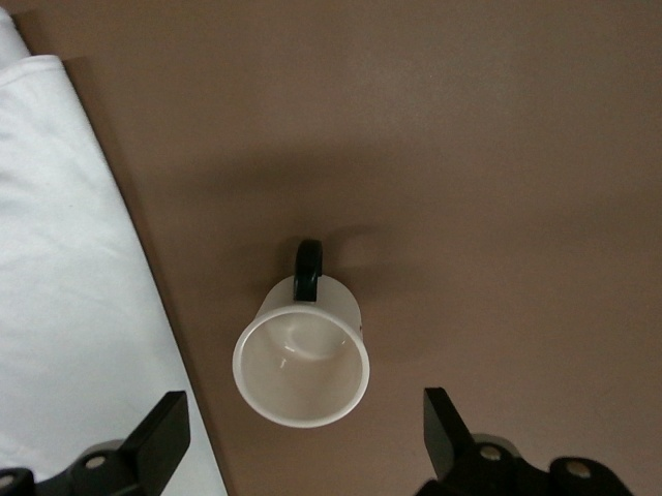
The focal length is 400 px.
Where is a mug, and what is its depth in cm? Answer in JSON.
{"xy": [300, 359], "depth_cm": 36.4}
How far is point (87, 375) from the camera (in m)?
0.382
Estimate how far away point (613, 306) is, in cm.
34.5
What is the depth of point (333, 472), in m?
0.405
